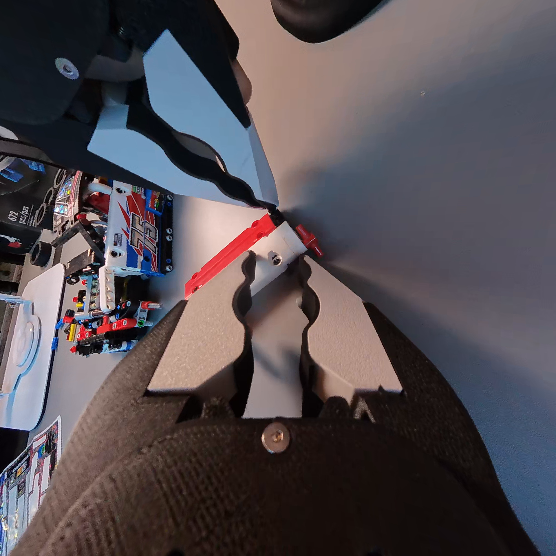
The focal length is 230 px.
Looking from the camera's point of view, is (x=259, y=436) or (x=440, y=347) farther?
(x=440, y=347)

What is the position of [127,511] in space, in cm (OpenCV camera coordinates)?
(-2.6, 4.0, 4.0)

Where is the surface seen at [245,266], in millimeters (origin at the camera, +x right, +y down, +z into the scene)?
(-17, -6, 118)

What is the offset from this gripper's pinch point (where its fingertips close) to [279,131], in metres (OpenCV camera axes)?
(0.001, -0.107, 0.040)

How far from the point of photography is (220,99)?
9.5 centimetres

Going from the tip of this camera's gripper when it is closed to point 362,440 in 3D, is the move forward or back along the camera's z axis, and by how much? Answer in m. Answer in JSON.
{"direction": "back", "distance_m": 0.103}

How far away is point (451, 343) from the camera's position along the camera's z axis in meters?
0.110

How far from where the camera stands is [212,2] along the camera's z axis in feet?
0.288

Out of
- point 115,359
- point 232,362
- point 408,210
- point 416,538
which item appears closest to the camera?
point 416,538

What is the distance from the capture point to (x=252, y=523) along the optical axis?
39 millimetres

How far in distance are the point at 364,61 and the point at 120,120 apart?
0.550 ft

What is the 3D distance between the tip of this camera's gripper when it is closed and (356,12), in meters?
0.188

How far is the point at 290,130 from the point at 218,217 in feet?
0.303

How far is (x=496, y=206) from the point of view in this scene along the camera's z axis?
11.2 centimetres

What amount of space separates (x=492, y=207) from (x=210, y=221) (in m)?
0.194

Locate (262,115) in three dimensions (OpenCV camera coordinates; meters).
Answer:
(-0.014, -0.143, 0.206)

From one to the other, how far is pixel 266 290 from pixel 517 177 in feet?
0.477

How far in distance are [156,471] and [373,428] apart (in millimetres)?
46

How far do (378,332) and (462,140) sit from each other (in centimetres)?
12.0

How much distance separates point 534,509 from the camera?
8.7 cm

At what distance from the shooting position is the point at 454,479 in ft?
0.151

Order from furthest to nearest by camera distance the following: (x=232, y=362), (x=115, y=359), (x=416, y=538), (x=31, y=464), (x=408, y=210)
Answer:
(x=31, y=464) > (x=115, y=359) > (x=408, y=210) > (x=232, y=362) > (x=416, y=538)

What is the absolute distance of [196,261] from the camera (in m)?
0.211

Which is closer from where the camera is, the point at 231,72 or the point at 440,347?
the point at 231,72

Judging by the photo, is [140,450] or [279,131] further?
[279,131]

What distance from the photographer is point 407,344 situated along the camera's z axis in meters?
0.077

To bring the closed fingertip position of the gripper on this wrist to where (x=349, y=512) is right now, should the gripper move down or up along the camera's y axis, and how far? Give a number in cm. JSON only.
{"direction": "down", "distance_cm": 5.5}
